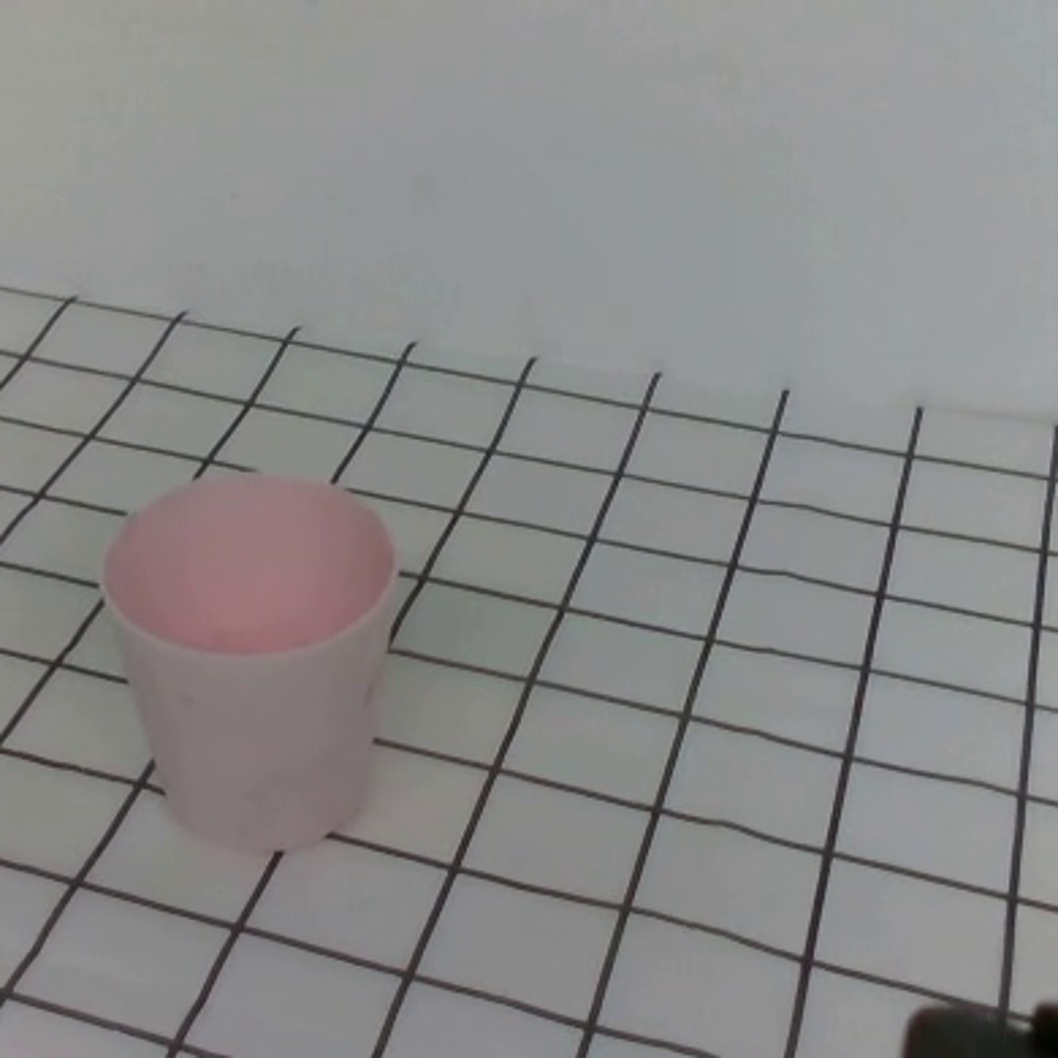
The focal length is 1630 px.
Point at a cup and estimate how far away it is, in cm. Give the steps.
Position in the image: (250, 581)
Edges: (249, 476), (249, 847)
Size in the image = 847 − 476 = 371 px
Actual size ≈ 10.2 cm
Depth = focal length × actual size / size in the image = 1630 × 10.2 / 371 = 44.8 cm
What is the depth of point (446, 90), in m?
0.568
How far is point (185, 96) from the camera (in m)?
0.598
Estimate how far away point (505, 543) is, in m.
0.549
